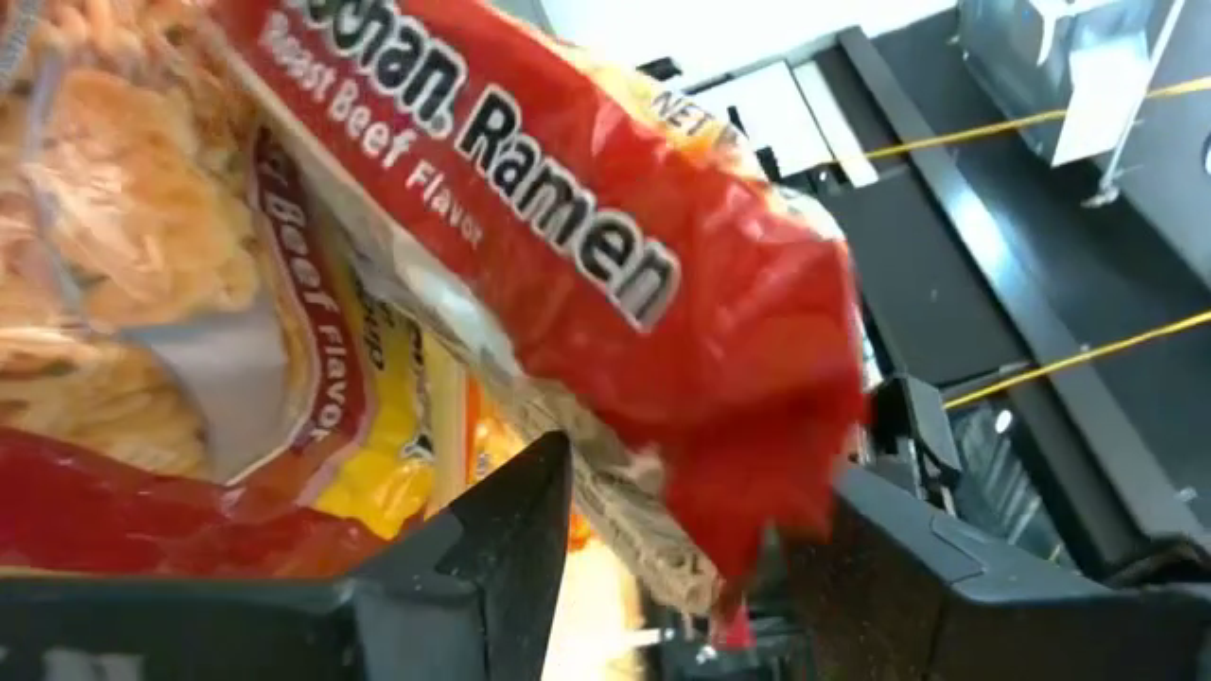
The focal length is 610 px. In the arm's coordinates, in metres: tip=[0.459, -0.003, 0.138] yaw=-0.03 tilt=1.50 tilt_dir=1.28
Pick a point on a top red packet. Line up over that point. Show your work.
Top red packet: pixel (570, 210)
Going straight down, the gripper lands at: (288, 530)
Error right in the picture ≈ -0.050 m (as if seen from straight overhead; perspective puts the point's pixel right of the landing spot)
Error up in the picture ≈ -0.003 m
Picture right, in the arm's axes = (cos(yaw), sin(yaw)) = (cos(-0.03), sin(-0.03)) = (1.000, -0.030)
Picture up, in the arm's axes = (-sin(yaw), cos(yaw)) = (0.030, 1.000)
Move = error right × picture right + error up × picture up = -0.050 × (1.000, -0.030) + (-0.003) × (0.030, 1.000) = (-0.050, -0.002) m
Goal = tip + move = (0.459, -0.003) + (-0.050, -0.002) = (0.409, -0.005) m
Length of the move = √((-0.050)² + (-0.002)²) = 0.050 m
Lined up already (within 0.02 m)? 0.050 ≥ 0.02, so no
